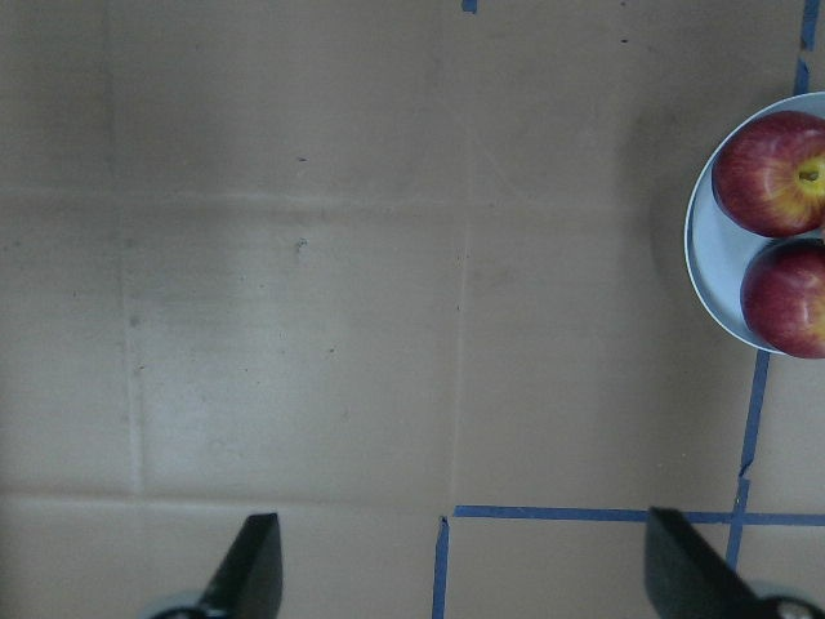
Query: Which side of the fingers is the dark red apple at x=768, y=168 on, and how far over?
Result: 19.8 centimeters right
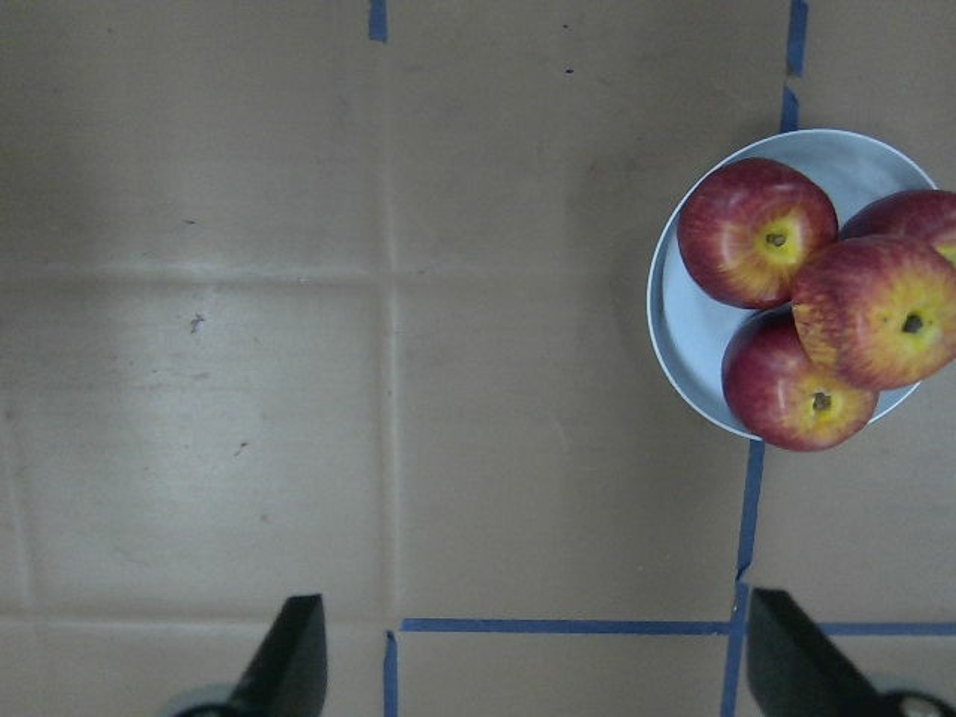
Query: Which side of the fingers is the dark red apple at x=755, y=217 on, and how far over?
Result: 12.0 centimeters right
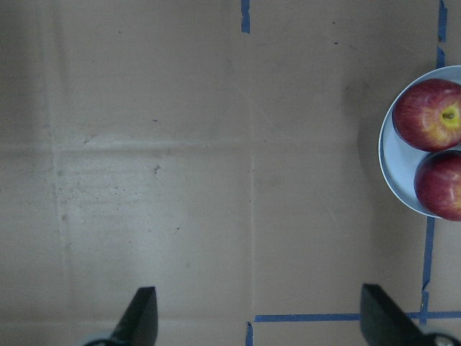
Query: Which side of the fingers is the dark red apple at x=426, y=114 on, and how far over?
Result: 18.6 centimeters right
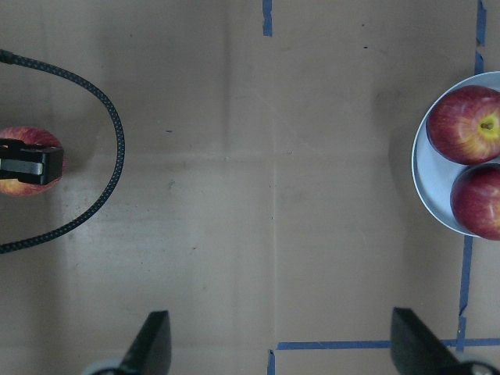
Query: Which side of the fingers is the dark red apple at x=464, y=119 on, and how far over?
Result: 18.7 centimeters right
